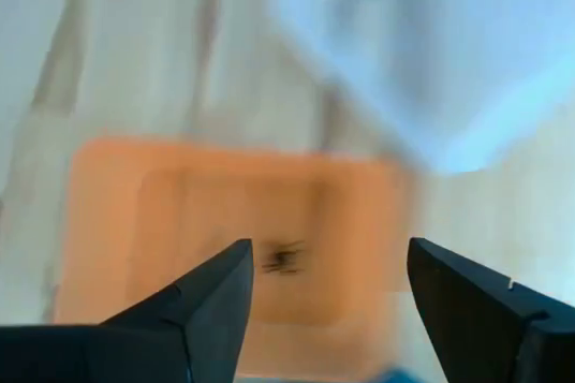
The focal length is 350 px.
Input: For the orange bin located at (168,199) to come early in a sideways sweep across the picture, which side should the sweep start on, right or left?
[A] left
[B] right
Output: [A] left
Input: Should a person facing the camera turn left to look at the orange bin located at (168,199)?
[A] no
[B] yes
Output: [A] no
